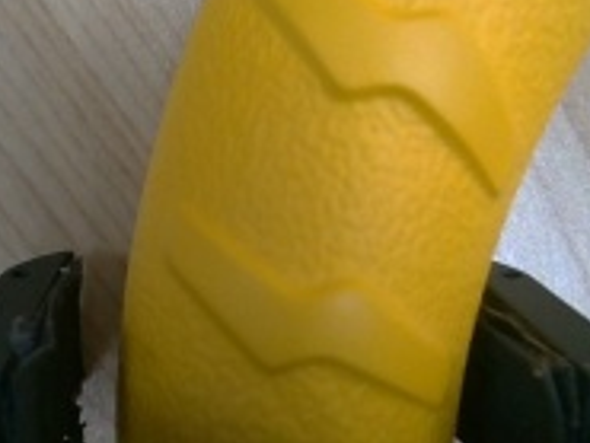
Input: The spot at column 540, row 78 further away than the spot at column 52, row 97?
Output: No.
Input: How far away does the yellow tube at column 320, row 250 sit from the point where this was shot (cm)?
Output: 5.6cm.
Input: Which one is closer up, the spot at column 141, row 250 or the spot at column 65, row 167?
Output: The spot at column 141, row 250.
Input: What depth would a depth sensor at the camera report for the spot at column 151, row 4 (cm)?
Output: 10.0cm.
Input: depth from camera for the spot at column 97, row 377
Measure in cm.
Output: 9.2cm.
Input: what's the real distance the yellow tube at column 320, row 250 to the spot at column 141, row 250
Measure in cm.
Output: 1.8cm.
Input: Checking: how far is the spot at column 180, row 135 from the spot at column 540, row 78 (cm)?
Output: 3.2cm.
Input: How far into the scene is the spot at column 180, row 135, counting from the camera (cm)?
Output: 6.1cm.
